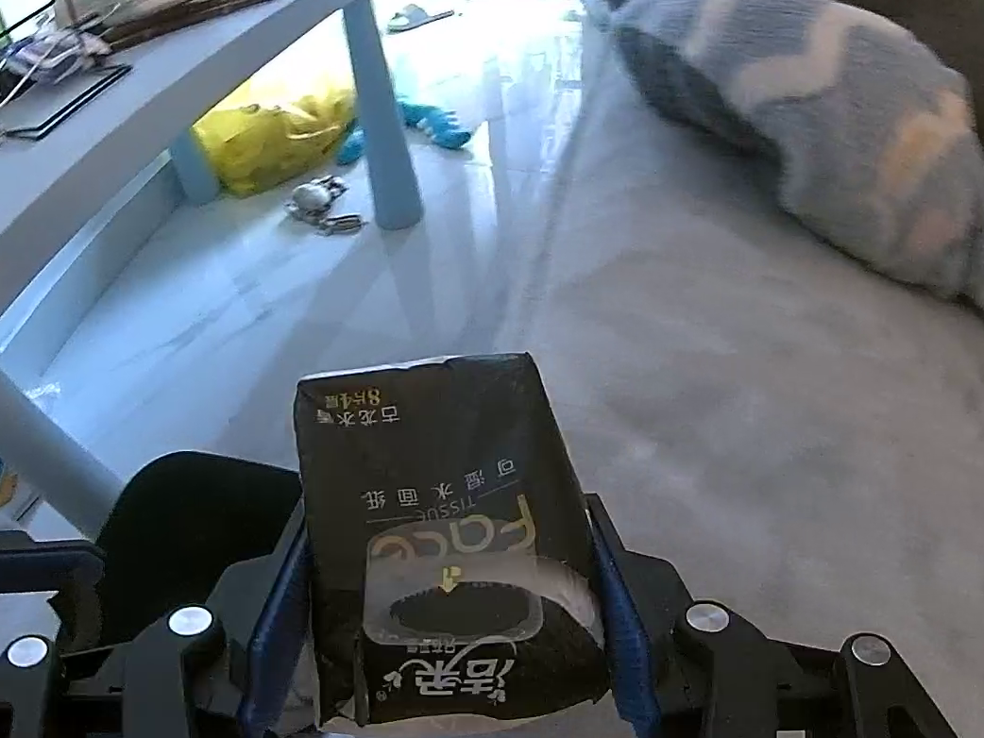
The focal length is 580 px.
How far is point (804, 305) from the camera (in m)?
0.200
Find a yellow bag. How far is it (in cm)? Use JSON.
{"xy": [268, 135], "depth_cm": 101.3}
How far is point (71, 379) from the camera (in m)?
0.823
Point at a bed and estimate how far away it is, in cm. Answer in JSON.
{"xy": [780, 427], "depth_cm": 16.6}
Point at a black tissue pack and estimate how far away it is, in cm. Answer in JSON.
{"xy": [441, 523], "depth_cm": 9.9}
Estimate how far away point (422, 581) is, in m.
0.092
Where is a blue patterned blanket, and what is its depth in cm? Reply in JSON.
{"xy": [825, 116], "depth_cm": 17.0}
